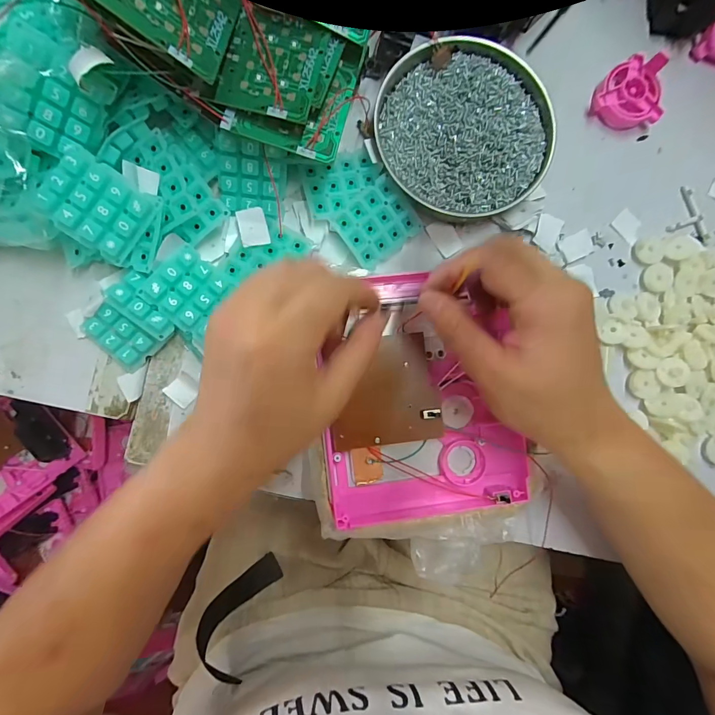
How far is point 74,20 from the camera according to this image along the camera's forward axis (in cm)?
22.0

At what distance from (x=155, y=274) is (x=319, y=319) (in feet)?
0.501

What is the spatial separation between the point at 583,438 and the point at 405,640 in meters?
0.210

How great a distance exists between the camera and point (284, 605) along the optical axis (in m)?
0.336

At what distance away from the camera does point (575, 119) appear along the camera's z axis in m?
0.322

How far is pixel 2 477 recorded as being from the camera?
0.491 metres

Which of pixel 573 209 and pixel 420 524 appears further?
pixel 573 209

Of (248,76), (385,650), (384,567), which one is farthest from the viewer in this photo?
(384,567)

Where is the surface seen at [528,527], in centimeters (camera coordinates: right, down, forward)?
(13.4, 13.3, 29.9)

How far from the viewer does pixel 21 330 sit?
27.3 centimetres

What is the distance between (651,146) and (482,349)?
0.283 metres

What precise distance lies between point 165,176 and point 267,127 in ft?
0.252

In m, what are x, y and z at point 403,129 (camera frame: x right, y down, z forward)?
(0.037, -0.180, 0.301)

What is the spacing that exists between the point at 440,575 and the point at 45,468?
53.9 centimetres

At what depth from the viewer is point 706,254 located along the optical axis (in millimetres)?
314

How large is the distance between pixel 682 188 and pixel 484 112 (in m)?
0.183

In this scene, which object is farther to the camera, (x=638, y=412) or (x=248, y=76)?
(x=638, y=412)

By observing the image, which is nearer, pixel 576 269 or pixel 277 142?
pixel 277 142

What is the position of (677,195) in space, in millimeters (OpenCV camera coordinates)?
(270, -136, 322)

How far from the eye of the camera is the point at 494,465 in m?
0.264

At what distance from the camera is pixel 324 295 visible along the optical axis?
0.176 metres

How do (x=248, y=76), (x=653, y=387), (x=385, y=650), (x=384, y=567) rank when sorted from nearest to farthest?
(x=248, y=76) → (x=385, y=650) → (x=653, y=387) → (x=384, y=567)

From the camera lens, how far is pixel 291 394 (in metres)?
0.178
